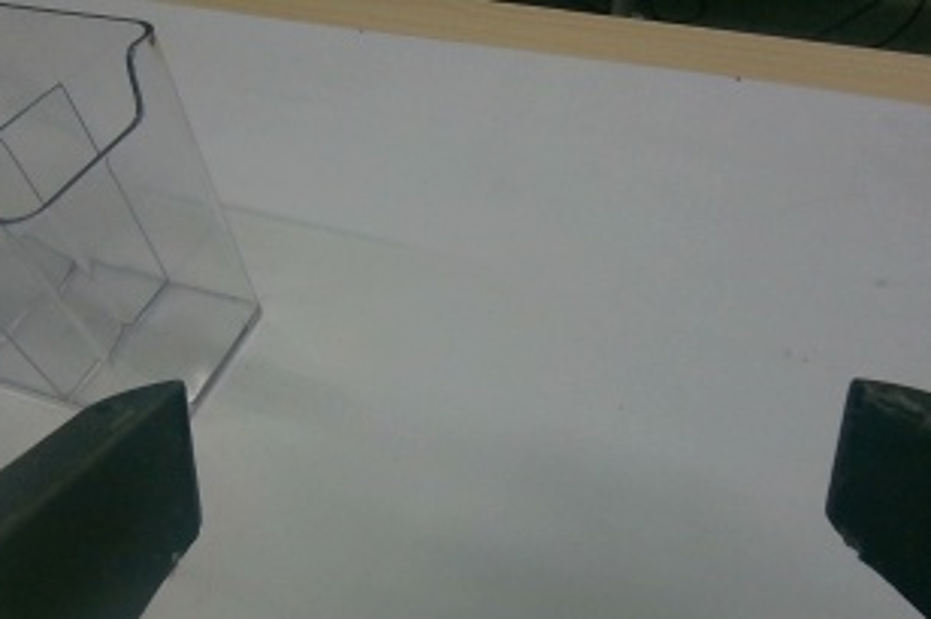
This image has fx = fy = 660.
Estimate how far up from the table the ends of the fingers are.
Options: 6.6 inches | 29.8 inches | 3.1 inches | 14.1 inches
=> 3.1 inches
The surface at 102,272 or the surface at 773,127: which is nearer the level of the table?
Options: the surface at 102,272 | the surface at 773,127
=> the surface at 773,127
